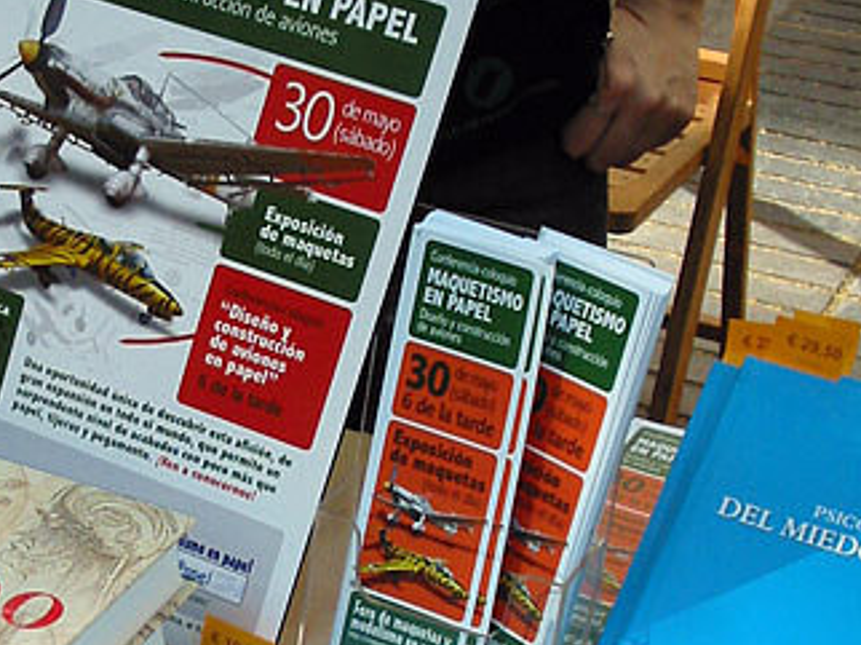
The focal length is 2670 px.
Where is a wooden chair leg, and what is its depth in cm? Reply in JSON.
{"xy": [688, 301], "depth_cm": 158.2}
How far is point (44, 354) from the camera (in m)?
0.810
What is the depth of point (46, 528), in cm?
74.8
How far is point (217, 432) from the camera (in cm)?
78.6
